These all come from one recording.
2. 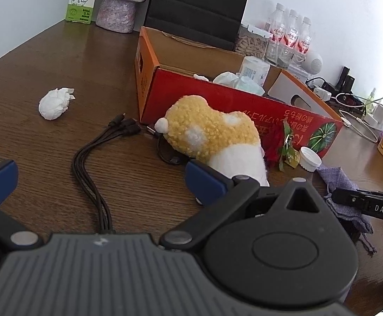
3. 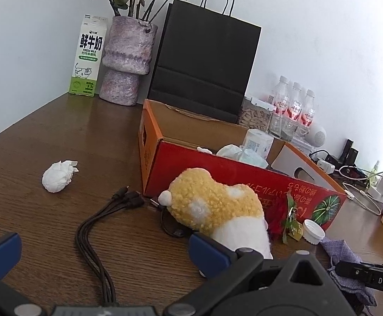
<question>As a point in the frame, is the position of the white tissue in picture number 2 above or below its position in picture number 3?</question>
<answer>above</answer>
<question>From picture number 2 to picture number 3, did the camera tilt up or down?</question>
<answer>up</answer>
